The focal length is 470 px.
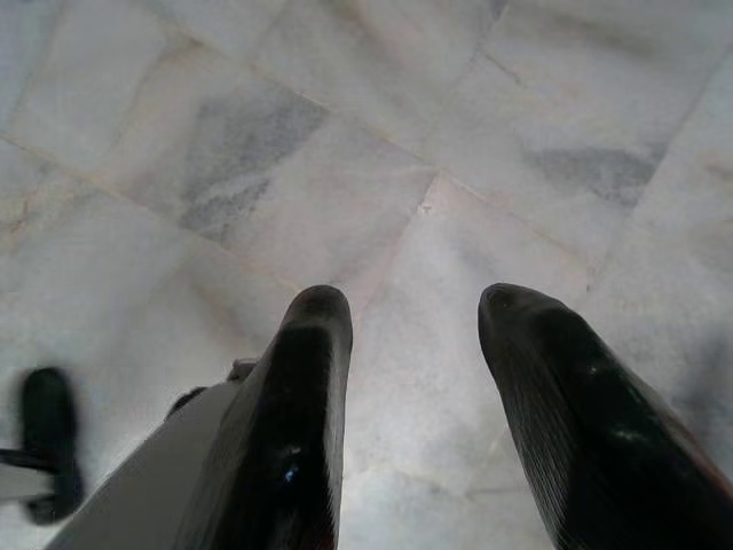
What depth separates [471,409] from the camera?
658 millimetres

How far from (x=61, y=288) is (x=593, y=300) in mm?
762

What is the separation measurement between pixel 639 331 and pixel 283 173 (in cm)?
57.5

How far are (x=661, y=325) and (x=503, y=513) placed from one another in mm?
361

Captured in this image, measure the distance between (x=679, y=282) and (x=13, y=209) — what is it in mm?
975

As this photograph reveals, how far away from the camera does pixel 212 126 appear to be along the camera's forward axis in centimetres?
67.0

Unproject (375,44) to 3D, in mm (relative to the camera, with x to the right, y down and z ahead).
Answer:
(12, -341, 696)

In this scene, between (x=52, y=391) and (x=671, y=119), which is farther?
(x=671, y=119)

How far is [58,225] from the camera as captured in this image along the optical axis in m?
0.646

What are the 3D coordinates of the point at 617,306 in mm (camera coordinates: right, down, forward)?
(373, 54, 687)

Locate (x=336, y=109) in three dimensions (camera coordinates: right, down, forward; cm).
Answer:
(-4.6, -23.7, 68.3)

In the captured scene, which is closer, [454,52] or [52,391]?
[52,391]

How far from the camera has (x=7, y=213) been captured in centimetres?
64.4

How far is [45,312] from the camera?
635 mm

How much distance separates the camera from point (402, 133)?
68.6cm

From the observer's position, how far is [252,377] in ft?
0.224

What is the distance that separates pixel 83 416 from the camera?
0.625 metres

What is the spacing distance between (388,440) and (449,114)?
0.484 meters

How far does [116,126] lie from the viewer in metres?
0.663

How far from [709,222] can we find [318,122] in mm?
615
